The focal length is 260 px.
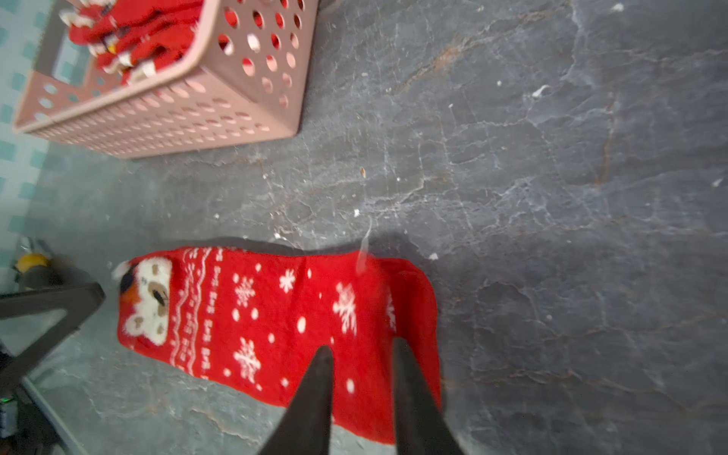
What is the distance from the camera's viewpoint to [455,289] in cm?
13.1

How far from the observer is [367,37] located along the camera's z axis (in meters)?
0.186

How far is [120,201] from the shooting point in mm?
299

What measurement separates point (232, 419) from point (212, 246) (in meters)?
0.121

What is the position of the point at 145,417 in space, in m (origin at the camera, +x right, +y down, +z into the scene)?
(-0.177, 0.153, 0.211)

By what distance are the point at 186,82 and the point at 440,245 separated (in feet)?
0.521

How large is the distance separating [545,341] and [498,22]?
0.527 ft

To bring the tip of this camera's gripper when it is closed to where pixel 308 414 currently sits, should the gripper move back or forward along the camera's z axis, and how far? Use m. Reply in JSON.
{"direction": "back", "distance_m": 0.030}

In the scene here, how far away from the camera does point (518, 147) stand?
0.429ft

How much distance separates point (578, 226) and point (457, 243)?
5.2 cm

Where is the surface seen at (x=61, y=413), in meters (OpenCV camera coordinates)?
(-0.312, 0.189, 0.267)

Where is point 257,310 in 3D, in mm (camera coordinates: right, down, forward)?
(-64, 53, 161)

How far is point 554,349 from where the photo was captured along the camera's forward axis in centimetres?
11.0

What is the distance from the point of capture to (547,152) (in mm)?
125

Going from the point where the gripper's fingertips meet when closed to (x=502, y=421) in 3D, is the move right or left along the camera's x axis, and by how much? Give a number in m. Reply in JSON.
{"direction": "right", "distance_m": 0.064}

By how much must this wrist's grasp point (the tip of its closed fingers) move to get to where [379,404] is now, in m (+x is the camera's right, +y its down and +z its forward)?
(0.009, 0.026, 0.018)

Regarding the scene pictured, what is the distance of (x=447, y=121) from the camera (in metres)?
0.149

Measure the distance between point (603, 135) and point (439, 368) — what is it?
12.8cm

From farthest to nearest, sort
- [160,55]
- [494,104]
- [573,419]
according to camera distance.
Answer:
[160,55], [494,104], [573,419]

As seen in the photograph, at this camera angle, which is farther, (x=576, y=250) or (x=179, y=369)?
(x=179, y=369)

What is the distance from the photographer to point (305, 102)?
7.87 inches

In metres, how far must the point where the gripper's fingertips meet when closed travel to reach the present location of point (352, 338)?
0.028

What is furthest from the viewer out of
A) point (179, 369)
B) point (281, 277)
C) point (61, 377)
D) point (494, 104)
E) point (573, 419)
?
point (61, 377)

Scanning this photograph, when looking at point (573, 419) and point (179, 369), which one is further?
point (179, 369)

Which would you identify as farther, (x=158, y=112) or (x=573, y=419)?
(x=158, y=112)

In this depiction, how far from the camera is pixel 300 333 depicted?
0.147 metres

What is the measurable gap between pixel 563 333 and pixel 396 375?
0.270 feet
